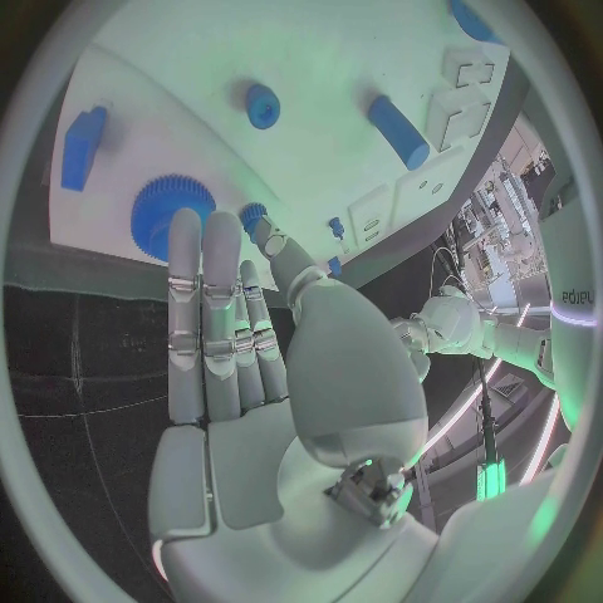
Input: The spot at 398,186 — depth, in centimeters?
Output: About 15.9 centimeters.
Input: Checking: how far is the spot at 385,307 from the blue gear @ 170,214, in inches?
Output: About 31.6 inches.
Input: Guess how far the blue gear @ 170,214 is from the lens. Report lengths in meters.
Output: About 0.080 meters.
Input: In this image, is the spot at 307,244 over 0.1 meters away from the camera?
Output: Yes.
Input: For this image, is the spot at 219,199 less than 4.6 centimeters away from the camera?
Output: No.
